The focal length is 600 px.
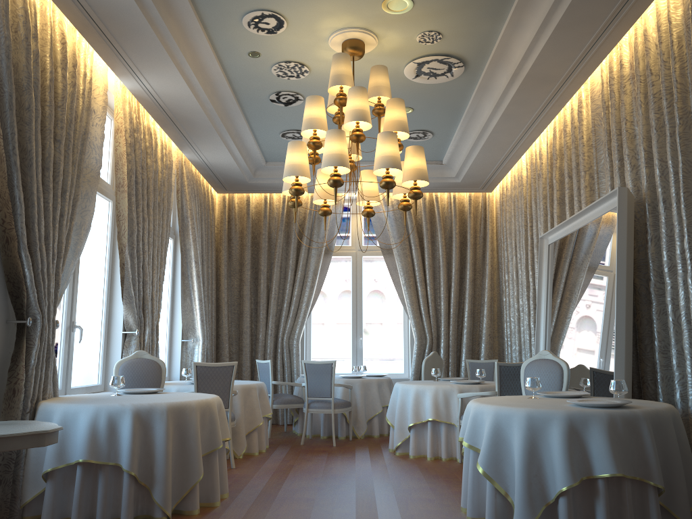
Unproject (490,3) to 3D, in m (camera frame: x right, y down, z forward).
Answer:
(1.31, -2.31, 5.41)

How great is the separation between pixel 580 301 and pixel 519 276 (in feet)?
10.7

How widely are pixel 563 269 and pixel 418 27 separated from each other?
304cm

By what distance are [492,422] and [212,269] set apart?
7.07 metres

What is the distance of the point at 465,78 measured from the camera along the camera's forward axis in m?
6.87

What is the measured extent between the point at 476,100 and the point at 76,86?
4492 millimetres

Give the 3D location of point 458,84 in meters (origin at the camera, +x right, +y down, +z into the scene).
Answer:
(1.32, -2.06, 7.03)

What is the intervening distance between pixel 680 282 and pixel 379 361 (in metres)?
12.8

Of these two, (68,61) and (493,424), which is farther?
(68,61)

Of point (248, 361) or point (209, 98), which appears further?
point (248, 361)

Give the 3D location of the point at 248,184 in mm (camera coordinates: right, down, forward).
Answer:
(-1668, -1287, 10238)

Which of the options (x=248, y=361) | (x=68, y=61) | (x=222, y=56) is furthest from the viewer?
(x=248, y=361)

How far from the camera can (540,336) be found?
23.6ft

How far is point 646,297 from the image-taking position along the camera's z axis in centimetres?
532

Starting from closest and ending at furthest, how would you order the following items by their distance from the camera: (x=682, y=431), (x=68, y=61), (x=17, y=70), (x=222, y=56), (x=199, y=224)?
(x=682, y=431)
(x=17, y=70)
(x=68, y=61)
(x=222, y=56)
(x=199, y=224)

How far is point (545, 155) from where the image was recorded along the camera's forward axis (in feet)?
26.9

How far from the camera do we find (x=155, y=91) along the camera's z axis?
663 centimetres

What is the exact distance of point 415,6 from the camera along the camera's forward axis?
5457mm

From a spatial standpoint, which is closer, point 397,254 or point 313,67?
point 313,67

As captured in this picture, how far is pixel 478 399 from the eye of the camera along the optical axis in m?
4.76

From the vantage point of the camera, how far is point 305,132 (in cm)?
571

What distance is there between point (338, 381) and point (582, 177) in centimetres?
434

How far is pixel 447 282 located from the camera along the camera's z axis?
10506 mm
